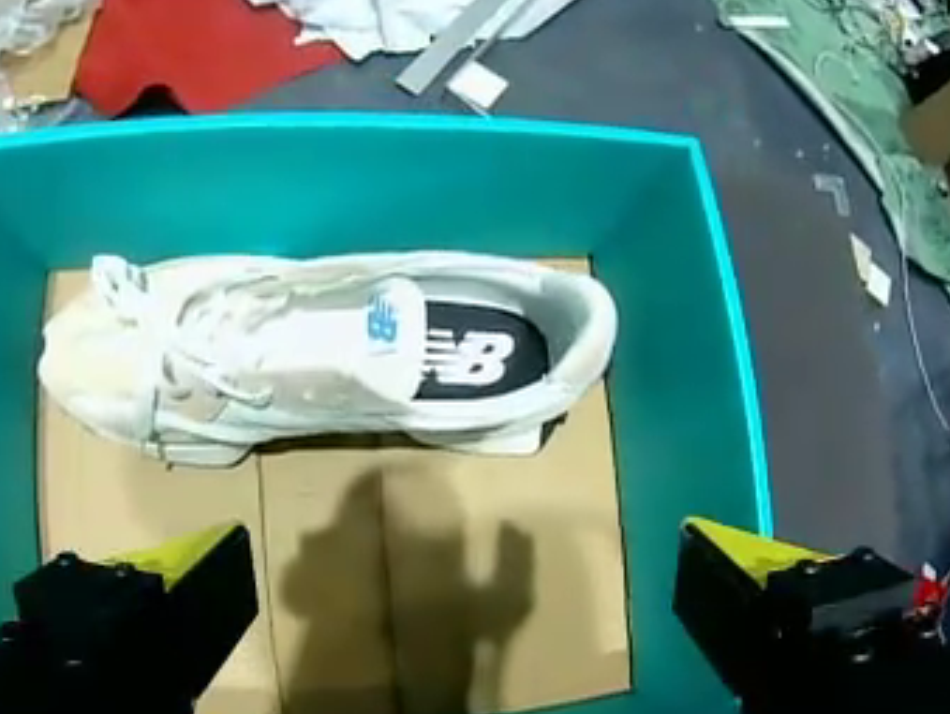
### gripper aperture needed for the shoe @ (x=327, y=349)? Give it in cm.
7.6

